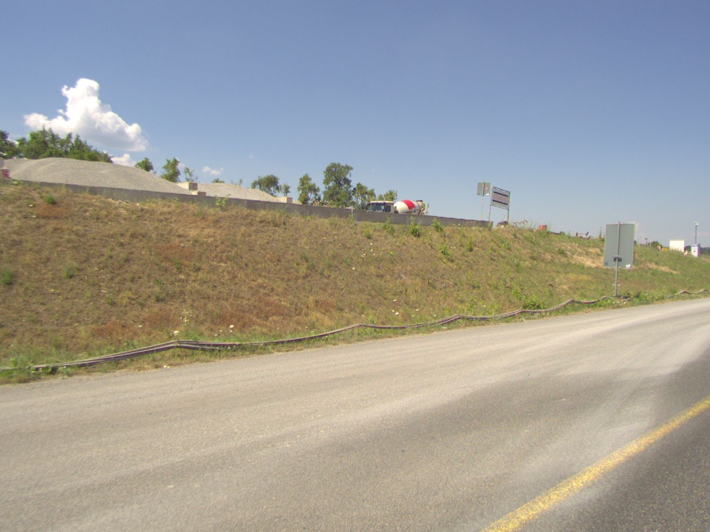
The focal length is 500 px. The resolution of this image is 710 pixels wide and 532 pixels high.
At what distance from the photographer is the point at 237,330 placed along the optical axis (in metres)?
11.2

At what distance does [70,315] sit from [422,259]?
13.5 m

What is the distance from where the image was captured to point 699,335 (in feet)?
36.2

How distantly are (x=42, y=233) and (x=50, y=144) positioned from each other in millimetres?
67010

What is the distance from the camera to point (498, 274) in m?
22.3

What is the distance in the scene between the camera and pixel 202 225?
49.9 feet

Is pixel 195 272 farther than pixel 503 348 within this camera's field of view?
Yes

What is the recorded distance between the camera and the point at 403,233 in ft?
71.3

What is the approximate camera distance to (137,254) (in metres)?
12.7

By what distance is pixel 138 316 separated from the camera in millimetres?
10822

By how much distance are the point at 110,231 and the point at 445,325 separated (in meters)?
9.04

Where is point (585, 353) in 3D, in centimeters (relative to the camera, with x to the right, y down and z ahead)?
(393, 144, 873)

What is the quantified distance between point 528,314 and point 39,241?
44.7 feet

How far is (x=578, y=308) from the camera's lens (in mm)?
18144

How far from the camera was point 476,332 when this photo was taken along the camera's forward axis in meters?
11.3

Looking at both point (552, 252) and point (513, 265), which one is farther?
point (552, 252)

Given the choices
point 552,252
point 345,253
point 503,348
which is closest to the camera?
point 503,348

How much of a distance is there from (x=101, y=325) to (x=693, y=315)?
16142 millimetres

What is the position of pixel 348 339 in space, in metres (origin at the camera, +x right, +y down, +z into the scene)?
(-0.13, 1.47, 10.41)

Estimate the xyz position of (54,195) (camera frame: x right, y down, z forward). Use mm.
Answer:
(-8061, -1819, 13198)

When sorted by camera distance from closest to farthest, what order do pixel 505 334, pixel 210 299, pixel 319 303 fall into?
1. pixel 505 334
2. pixel 210 299
3. pixel 319 303

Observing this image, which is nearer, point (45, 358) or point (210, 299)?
point (45, 358)

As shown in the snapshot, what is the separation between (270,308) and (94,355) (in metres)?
4.99
